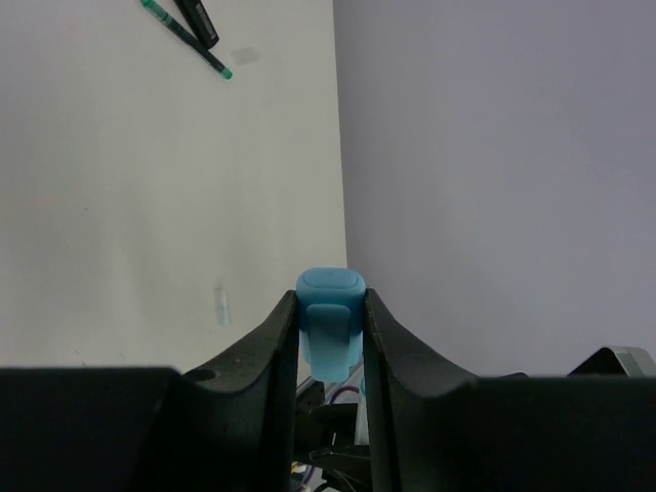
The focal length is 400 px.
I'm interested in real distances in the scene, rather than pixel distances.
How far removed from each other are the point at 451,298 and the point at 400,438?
704mm

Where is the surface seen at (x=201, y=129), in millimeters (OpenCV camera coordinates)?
(-135, -120, 408)

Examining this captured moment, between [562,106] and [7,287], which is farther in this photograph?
[562,106]

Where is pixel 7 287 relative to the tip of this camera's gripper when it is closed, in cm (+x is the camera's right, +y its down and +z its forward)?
(-21.1, 0.7, 10.9)

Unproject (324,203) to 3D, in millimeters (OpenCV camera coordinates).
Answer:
(-15, -72, 656)

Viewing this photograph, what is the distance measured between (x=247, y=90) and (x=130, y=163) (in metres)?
0.192

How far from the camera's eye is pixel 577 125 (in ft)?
1.982

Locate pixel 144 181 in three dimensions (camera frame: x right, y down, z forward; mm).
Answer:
(-166, -57, 349)

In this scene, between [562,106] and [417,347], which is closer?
[417,347]

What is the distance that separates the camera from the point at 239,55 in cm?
46.0

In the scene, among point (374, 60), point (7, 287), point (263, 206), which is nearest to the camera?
point (7, 287)

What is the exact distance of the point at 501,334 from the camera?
701mm

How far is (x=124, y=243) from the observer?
33.3 centimetres

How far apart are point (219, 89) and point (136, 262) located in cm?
20.8

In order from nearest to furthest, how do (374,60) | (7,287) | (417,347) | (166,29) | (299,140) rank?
1. (417,347)
2. (7,287)
3. (166,29)
4. (299,140)
5. (374,60)

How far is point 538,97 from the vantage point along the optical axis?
62.2 cm

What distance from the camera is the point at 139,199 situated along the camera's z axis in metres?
0.346

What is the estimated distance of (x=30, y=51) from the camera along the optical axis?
26.8 cm

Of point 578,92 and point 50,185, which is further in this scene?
point 578,92

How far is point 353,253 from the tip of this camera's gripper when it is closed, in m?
0.654

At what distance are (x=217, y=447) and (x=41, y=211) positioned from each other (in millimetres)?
294

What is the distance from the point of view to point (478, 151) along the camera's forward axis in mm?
672

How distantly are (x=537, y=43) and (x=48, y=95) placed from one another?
2.121ft

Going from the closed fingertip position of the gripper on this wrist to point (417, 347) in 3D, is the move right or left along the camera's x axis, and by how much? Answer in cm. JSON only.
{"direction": "right", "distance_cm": 2.2}

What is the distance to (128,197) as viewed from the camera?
336 mm

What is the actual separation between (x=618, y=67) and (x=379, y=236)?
17.62 inches

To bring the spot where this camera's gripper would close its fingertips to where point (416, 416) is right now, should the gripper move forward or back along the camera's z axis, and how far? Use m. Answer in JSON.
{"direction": "back", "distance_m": 0.100}
